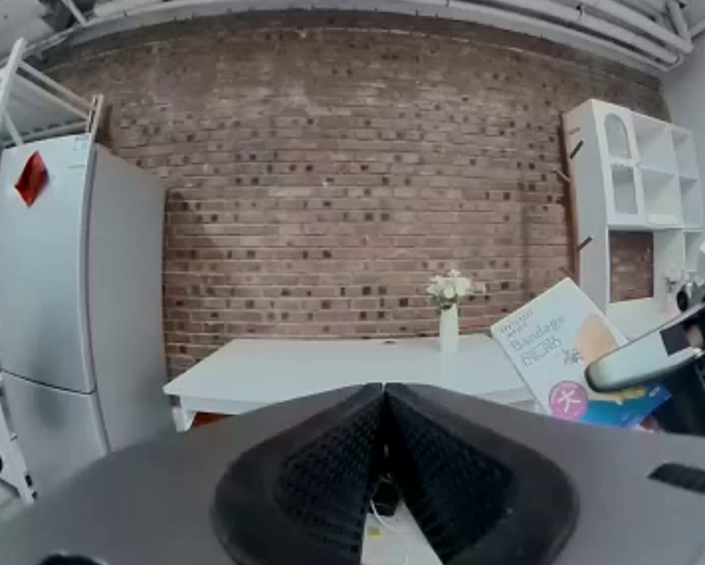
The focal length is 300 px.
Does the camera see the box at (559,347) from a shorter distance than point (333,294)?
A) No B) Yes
B

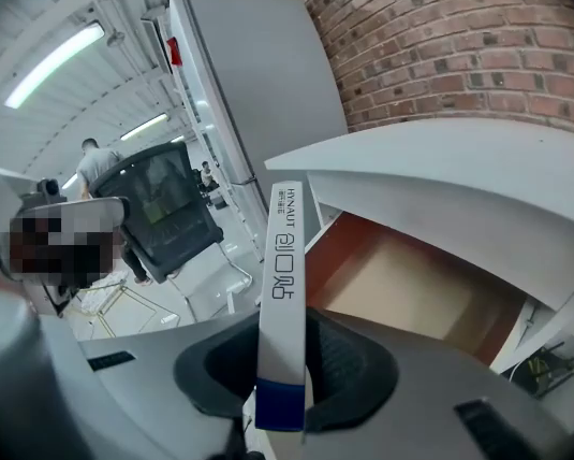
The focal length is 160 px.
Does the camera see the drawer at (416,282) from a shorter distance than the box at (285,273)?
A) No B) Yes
A

